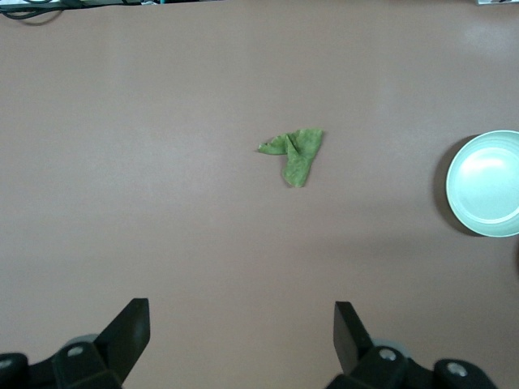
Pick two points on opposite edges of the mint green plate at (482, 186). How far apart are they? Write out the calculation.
Physical size ≈ 18.7 cm
Edges: (482, 134), (482, 234)
Size in pixels = 234 - 134 = 100 px
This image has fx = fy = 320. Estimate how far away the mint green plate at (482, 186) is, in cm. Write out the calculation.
Depth = focal length · physical size / size in pixels = 320 · 18.7 / 100 = 59.8 cm
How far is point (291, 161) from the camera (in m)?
0.596
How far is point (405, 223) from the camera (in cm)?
61.1
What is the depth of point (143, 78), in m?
0.613
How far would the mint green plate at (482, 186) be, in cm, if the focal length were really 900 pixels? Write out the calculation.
Depth = focal length · physical size / size in pixels = 900 · 18.7 / 100 = 168.3 cm
